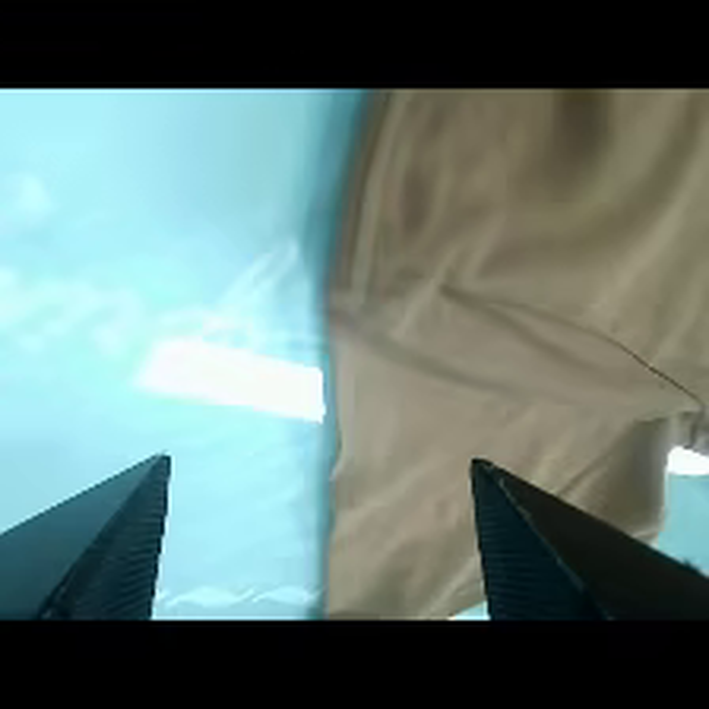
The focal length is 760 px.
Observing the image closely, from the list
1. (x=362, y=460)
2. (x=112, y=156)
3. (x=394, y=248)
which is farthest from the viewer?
(x=362, y=460)

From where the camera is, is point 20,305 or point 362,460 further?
point 362,460

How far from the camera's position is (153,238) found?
0.197 m

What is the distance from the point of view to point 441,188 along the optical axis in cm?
21.2

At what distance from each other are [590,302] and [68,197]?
6.96 inches

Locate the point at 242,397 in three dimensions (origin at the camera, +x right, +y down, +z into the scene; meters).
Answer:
(-0.028, 0.010, 0.243)

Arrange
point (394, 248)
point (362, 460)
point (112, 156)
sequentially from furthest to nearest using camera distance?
point (362, 460) → point (394, 248) → point (112, 156)

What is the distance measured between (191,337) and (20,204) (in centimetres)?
6.1

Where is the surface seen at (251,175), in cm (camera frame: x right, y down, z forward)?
(-2.0, -5.0, 19.7)

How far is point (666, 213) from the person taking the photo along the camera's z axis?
0.254 metres

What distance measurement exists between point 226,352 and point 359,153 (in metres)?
0.071

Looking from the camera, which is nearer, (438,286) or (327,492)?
(438,286)

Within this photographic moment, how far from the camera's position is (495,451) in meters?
0.305

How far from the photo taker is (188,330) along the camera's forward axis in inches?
8.64

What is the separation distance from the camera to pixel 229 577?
299 mm

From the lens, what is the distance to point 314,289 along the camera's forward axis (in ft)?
0.745

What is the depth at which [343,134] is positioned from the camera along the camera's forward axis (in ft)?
0.655

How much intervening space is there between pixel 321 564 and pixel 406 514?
43mm

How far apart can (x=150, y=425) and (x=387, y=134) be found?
0.113m

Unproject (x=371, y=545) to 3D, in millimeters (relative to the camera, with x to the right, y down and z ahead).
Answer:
(17, 74, 314)

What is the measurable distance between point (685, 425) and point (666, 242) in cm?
12.5

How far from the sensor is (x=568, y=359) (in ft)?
0.931
